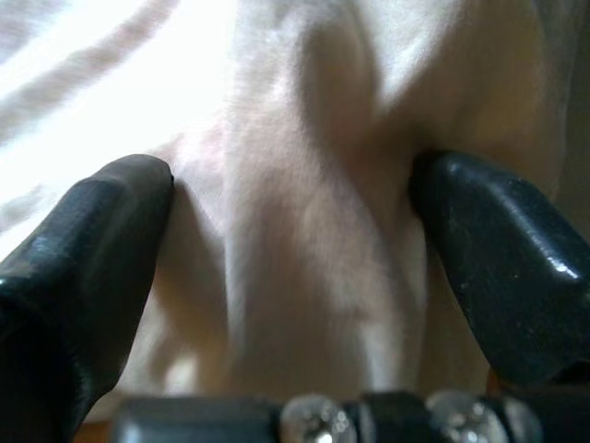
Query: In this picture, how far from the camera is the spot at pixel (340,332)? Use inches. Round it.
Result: About 3 in from the camera.
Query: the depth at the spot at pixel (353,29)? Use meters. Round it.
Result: 0.08 m.
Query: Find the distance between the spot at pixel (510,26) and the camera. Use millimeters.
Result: Somewhere near 82 mm.
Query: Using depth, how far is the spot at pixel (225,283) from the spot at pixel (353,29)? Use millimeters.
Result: It's about 63 mm.
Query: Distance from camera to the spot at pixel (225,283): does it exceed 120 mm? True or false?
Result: False.
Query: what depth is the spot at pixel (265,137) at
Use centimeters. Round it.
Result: Roughly 7 cm from the viewpoint.
